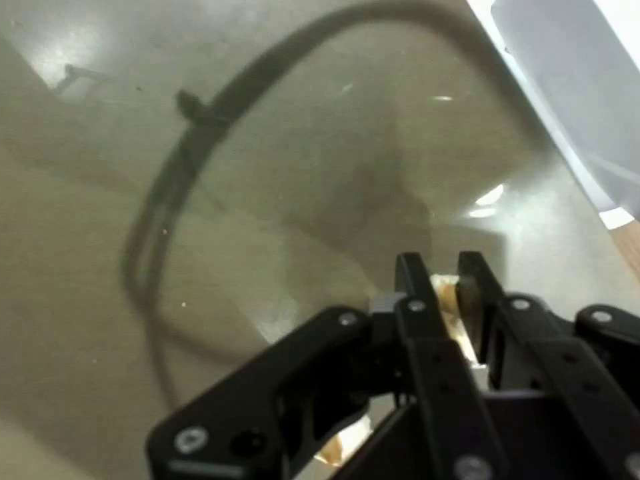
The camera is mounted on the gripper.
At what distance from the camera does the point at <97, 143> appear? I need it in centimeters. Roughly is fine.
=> roughly 19 centimeters
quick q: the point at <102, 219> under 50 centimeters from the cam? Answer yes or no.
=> yes
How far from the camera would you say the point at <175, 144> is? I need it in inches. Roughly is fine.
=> roughly 7 inches
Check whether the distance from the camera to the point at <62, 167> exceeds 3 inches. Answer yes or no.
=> yes
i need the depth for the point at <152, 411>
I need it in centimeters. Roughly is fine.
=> roughly 21 centimeters
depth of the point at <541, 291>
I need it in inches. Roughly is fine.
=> roughly 7 inches
